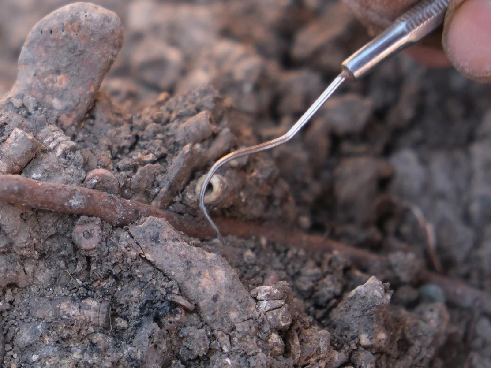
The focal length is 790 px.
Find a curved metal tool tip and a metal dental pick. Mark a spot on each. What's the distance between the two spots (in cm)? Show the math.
Curved metal tool tip: at (266, 145), depth ≈ 12.4 cm
Metal dental pick: at (357, 70), depth ≈ 12.3 cm
Gap across the image ≈ 1.9 cm
Depth gap = 12.4 - 12.3 = 0.1 cm
Distance = sqrt(gap across the image^2 + depth gap^2) = sqrt(1.9^2 + 0.1^2) = 1.9 cm
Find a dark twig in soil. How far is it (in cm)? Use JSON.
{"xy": [483, 298], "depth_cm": 13.5}
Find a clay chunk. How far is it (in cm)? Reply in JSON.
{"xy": [66, 62], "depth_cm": 11.9}
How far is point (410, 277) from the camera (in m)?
0.133
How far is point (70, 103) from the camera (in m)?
0.119
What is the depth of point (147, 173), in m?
0.117
